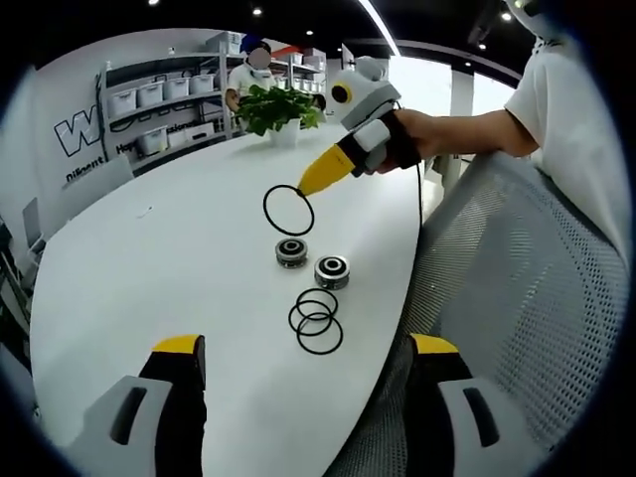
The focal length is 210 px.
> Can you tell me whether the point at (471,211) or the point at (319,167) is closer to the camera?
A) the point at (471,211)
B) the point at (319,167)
B
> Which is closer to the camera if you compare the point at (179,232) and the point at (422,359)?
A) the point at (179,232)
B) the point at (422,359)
B
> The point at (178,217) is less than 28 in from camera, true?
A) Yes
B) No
A
